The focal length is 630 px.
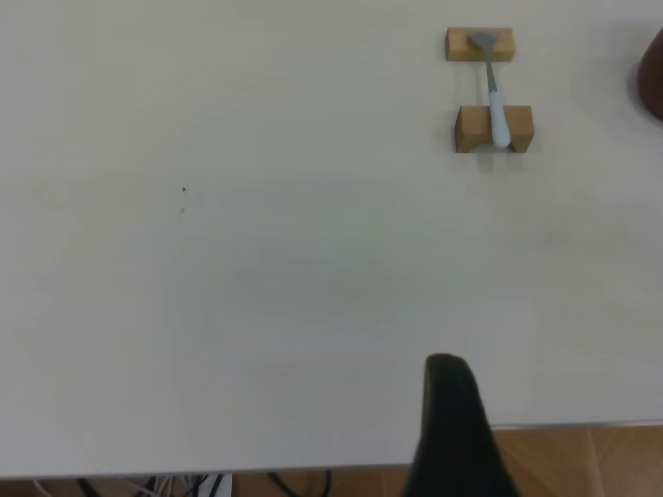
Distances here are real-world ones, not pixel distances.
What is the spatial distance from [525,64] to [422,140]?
131 mm

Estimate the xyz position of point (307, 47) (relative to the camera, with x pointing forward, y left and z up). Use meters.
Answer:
(0.604, 0.030, 0.198)

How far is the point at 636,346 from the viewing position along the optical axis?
48.4 cm

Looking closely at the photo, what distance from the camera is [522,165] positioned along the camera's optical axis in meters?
0.550

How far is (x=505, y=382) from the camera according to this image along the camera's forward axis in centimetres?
47.3

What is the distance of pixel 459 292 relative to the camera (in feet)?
1.646

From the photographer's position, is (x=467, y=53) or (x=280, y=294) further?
(x=467, y=53)

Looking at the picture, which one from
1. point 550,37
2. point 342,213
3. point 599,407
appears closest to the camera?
point 599,407

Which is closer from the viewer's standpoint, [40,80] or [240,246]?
[240,246]

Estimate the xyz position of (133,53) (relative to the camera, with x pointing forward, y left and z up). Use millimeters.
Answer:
(599, 192, 190)

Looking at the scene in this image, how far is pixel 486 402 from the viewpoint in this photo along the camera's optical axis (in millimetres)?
466

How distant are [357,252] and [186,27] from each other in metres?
0.286

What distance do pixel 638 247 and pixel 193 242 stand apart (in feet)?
1.186

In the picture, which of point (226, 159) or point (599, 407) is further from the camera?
point (226, 159)

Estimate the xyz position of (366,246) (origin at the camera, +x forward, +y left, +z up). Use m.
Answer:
(0.518, -0.023, 0.007)

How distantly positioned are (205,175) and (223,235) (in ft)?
0.198

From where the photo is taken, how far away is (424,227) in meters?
0.526

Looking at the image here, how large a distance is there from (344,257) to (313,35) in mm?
234

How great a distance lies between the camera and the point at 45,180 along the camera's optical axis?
1.775ft

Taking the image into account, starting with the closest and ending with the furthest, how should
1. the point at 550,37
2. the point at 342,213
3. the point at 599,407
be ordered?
the point at 599,407, the point at 342,213, the point at 550,37

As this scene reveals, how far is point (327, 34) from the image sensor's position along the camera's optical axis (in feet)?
2.001

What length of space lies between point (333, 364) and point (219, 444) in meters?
0.099

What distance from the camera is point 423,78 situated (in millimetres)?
589
